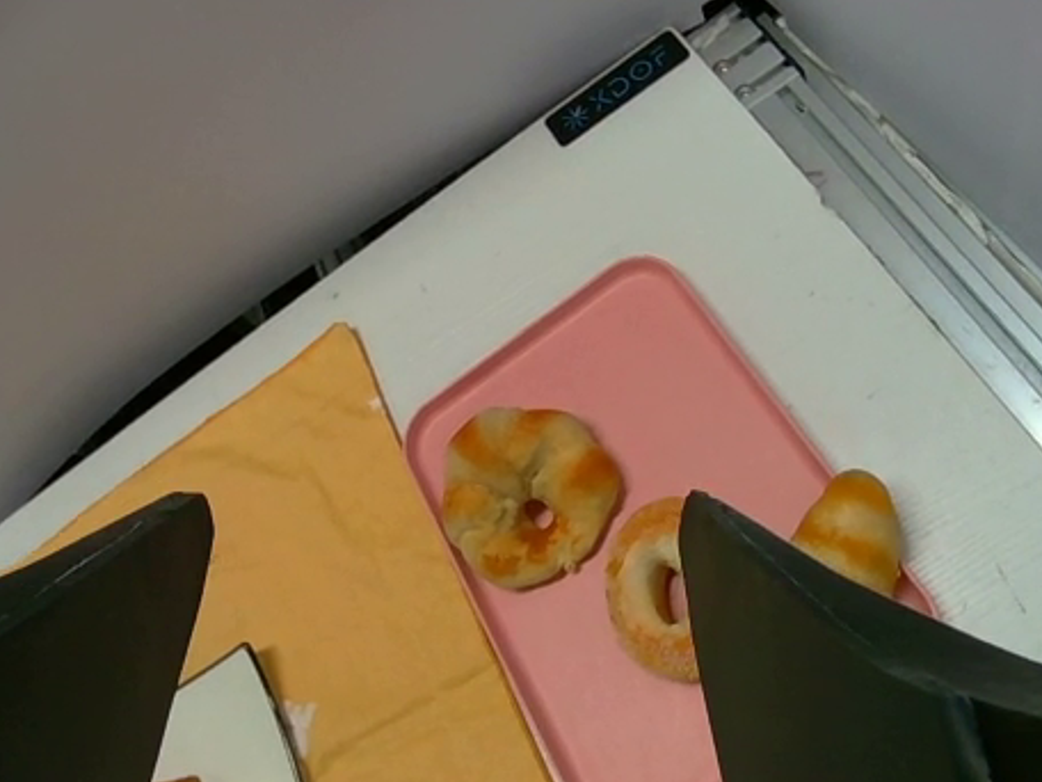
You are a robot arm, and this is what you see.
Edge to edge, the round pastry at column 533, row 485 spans ten centimetres.
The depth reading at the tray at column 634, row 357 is fifty-eight centimetres.
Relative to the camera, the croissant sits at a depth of forty-four centimetres.
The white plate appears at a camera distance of sixty-two centimetres.
